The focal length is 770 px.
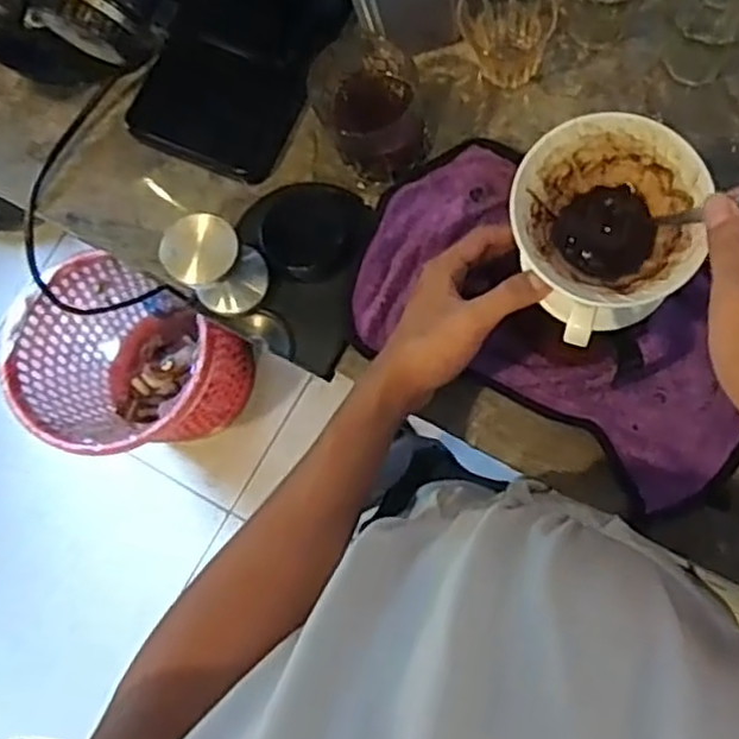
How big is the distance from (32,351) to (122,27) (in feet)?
3.256

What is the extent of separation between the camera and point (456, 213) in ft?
1.996

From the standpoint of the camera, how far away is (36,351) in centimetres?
139.5

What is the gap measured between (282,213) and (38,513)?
121.1 centimetres

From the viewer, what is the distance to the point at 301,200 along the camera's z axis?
60.7 cm

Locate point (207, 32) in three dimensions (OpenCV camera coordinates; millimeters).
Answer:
(-117, -259, 610)

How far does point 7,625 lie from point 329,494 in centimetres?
136.7

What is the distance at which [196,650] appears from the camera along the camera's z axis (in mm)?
433

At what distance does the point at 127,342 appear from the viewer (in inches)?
61.63

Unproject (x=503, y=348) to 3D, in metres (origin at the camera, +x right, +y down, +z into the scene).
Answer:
(0.106, -0.017, 0.580)

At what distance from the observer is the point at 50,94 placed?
711 millimetres

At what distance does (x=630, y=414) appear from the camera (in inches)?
21.95

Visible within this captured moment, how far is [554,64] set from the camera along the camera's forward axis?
2.039ft

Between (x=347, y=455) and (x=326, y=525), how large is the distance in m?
0.043

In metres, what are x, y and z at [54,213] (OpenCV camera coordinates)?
(-0.245, -0.130, 0.684)

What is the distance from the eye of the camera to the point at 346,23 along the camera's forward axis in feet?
2.183
